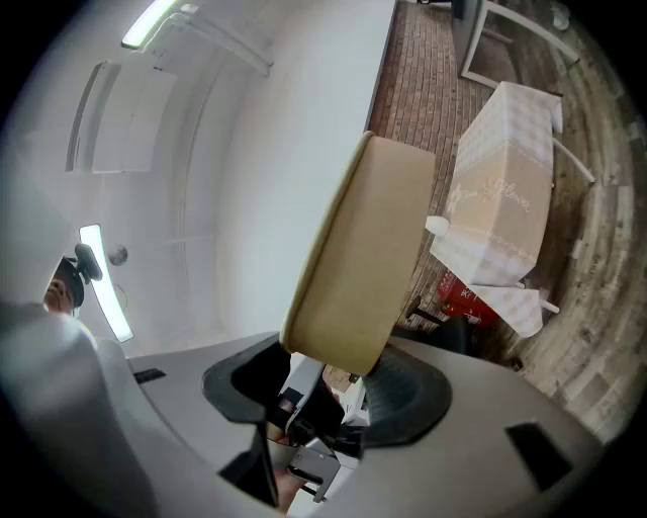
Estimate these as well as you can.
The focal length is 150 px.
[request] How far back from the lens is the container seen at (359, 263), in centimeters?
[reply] 8.0 cm
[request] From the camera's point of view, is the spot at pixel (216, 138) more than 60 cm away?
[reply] yep
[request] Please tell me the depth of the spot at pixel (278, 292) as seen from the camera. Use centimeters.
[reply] 160.7 cm
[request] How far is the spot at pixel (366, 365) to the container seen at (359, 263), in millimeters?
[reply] 60 mm
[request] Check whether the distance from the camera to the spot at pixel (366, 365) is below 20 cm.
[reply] yep
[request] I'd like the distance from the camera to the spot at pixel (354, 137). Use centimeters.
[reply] 98.5 cm
